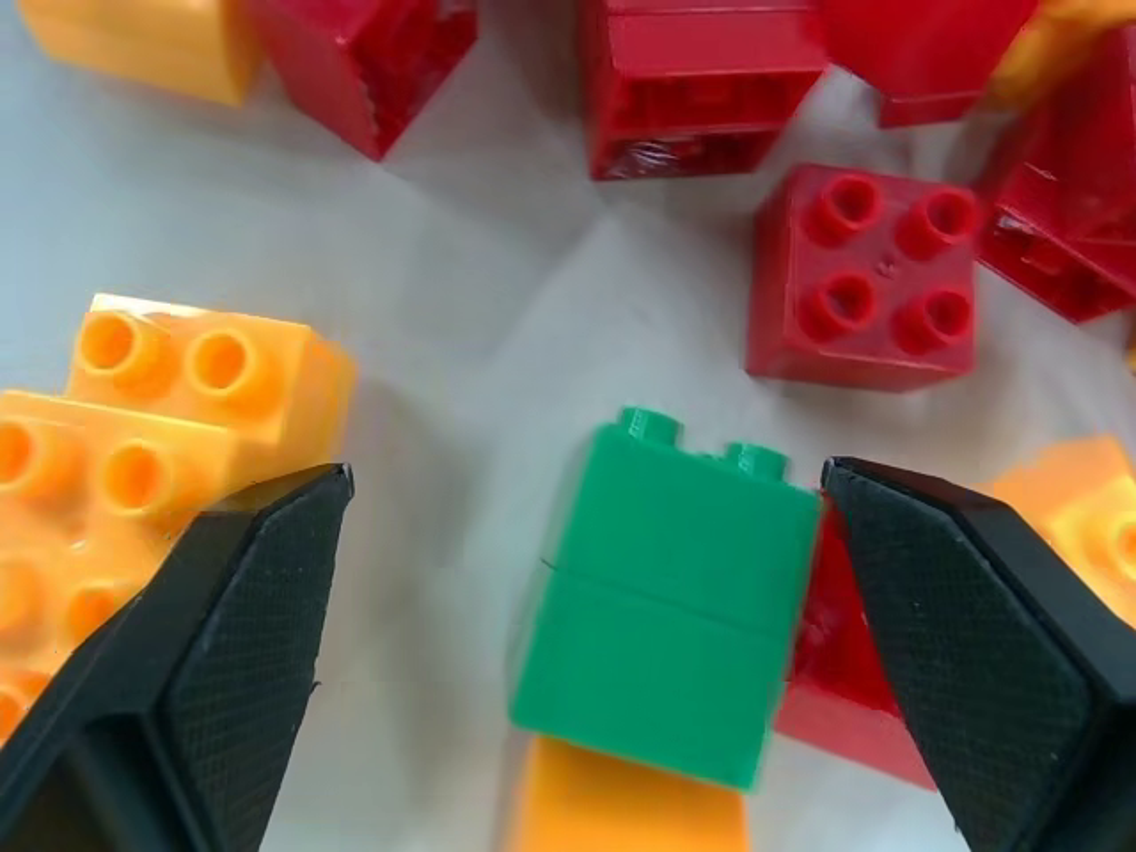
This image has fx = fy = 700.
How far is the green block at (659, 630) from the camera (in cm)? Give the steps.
Physical size ≈ 3.9 cm
Endpoints: (621, 755), (712, 456)
Apparent size = √((712 − 621)² + (755 − 456)²) = 313 px
Depth = focal length × physical size ÷ apparent size = 700 × 3.9 ÷ 313 = 8.7 cm
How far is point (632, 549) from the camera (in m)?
0.09
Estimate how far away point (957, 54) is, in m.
0.10
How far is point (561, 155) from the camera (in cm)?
11.9
